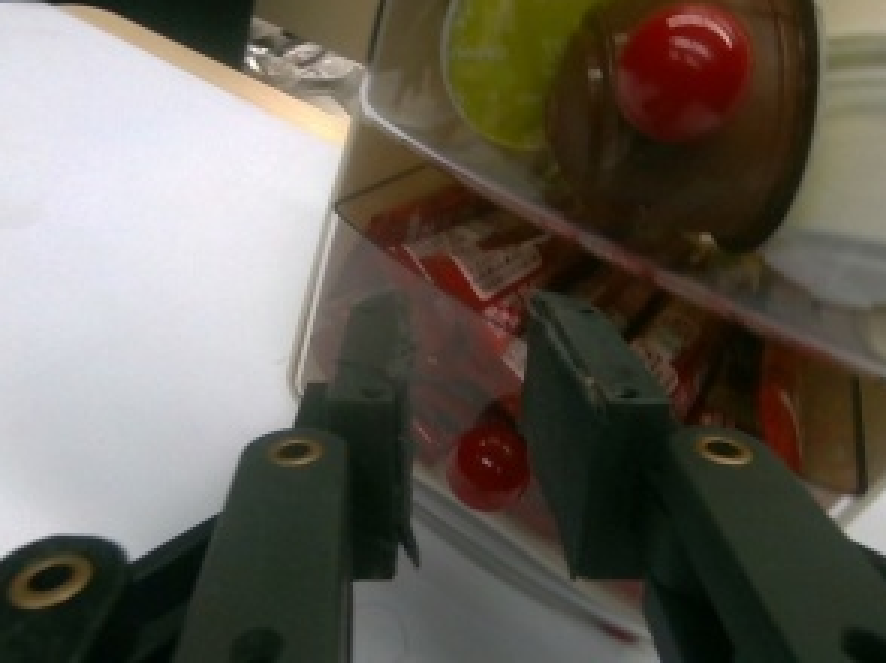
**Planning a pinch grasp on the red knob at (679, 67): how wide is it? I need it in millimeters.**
17

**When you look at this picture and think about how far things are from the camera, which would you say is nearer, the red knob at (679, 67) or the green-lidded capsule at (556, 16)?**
red knob

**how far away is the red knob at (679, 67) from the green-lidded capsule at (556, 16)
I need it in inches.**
1.7

